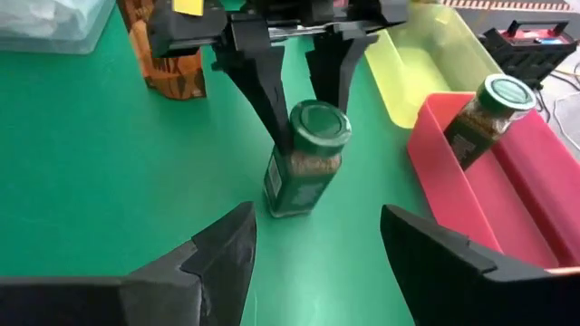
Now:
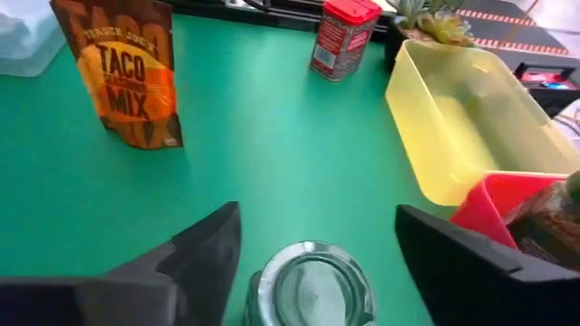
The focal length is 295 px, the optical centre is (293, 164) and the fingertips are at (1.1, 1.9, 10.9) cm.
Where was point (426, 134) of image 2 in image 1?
[391, 75]
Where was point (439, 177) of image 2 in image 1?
[400, 106]
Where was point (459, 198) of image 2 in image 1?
[414, 119]
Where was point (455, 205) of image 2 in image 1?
[412, 125]
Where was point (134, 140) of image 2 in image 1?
[171, 94]
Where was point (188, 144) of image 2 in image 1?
[210, 95]
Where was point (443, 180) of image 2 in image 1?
[404, 107]
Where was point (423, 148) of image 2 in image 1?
[390, 87]
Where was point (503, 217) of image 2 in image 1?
[441, 127]
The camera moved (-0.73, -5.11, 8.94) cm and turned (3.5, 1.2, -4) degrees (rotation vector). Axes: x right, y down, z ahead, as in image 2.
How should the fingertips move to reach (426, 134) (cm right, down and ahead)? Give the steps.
In image 1: (391, 75)
Lens distortion: small
With the camera's turn undone = (391, 75) rotated by (-3.5, -1.2, 4) degrees = (388, 101)
Disparity in x = 388 - 426 = -38 px
Pixels from centre = 388 - 293 = 95 px
Depth = (focal length * move right - pixels from centre * move ahead) / disparity = (295 * (-0.73) - 95 * 8.94) / (-38) = (-215.35 - 849.3) / (-38) = -1064.65 / (-38) = 28.0 cm
Right of the camera = (x - centre x) * depth / focal length = (426 - 293) * 28.0 / 295 = 12.6 cm
Down from the camera = (y - centre y) * depth / focal length = (134 - 164) * 28.0 / 295 = -2.8 cm
From the fingertips = (right, down, depth) - fingertips = (12.6, -2.8, 28.0) - (1.1, 1.9, 10.9) = (11.5, -4.7, 17.1) cm
Between the fingers? no
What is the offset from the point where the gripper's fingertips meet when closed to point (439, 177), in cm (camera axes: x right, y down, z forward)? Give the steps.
In image 1: (400, 106)
Lens distortion: small
With the camera's turn undone = (400, 106) rotated by (-3.5, -1.2, 4) degrees = (395, 132)
Disparity in y = 132 - 177 = -45 px
Pixels from centre = 132 - 164 = -32 px
Depth = (focal length * move down - pixels from centre * move ahead) / disparity = (295 * (-5.11) - (-32) * 8.94) / (-45) = (-1507.45 - (-286.08)) / (-45) = -1221.37 / (-45) = 27.1 cm
Right of the camera = (x - centre x) * depth / focal length = (439 - 293) * 27.1 / 295 = 13.4 cm
Down from the camera = (y - centre y) * depth / focal length = (177 - 164) * 27.1 / 295 = 1.2 cm
From the fingertips = (right, down, depth) - fingertips = (13.4, 1.2, 27.1) - (1.1, 1.9, 10.9) = (12.3, -0.7, 16.2) cm
Between the fingers? no
